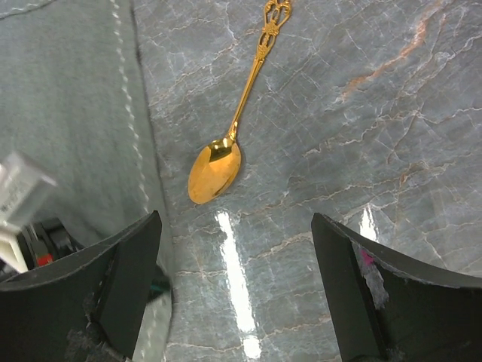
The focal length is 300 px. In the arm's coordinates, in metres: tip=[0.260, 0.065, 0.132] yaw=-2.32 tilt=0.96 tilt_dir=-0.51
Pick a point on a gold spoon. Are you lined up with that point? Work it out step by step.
Gold spoon: at (215, 169)
Spot straight below the gripper: (280, 212)
Gap right in the picture ≈ -0.051 m
Gap up in the picture ≈ 0.039 m
Picture right, in the arm's axes = (cos(yaw), sin(yaw)) = (cos(-2.32), sin(-2.32)) = (-0.681, -0.732)
Picture up, in the arm's axes = (-sin(yaw), cos(yaw)) = (0.732, -0.681)
Move = gap right * picture right + gap up * picture up = -0.051 * (-0.681, -0.732) + 0.039 * (0.732, -0.681) = (0.063, 0.011) m
Goal = tip + move = (0.260, 0.065) + (0.063, 0.011) = (0.323, 0.076) m
Distance to move = sqrt(0.063^2 + 0.011^2) = 0.064 m
Lined up (within 0.02 m)? 0.064 >= 0.02, so no
